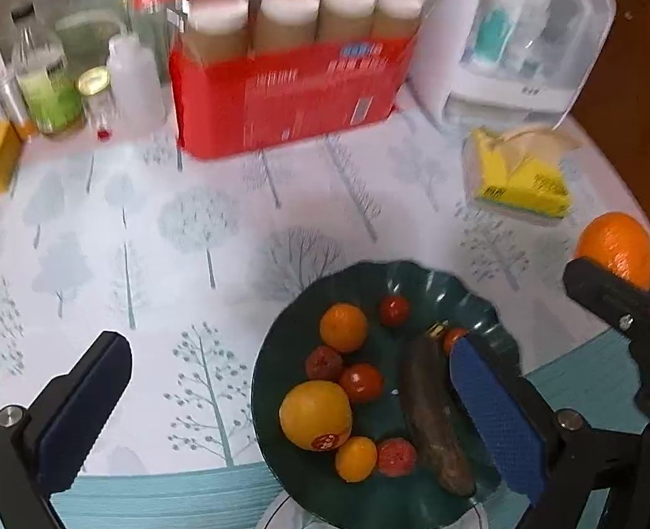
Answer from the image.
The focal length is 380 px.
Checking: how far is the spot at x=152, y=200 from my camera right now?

About 384 millimetres from the camera.

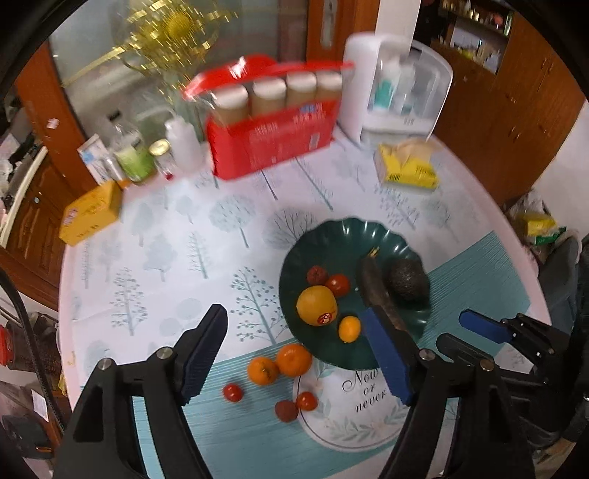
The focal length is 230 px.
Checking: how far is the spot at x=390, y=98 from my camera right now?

About 431 millimetres from the camera.

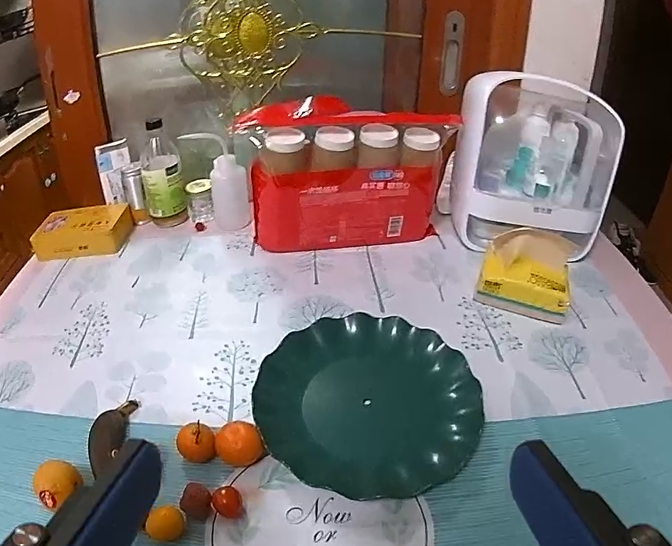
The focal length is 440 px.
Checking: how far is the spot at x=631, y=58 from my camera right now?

About 2086 millimetres from the camera.

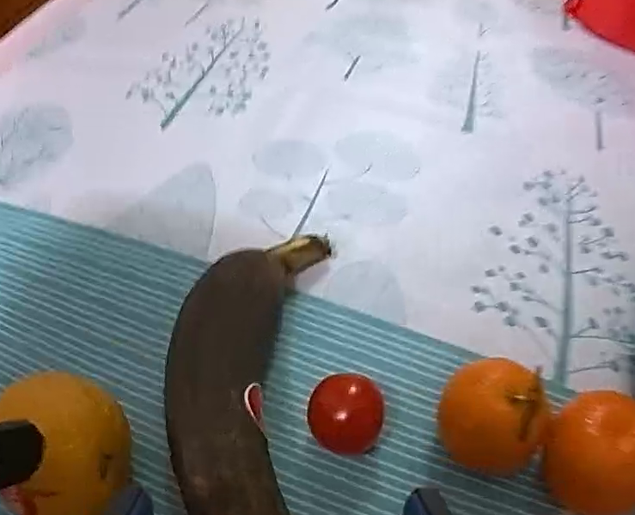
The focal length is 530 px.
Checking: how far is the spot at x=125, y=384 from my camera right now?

About 195 millimetres from the camera.

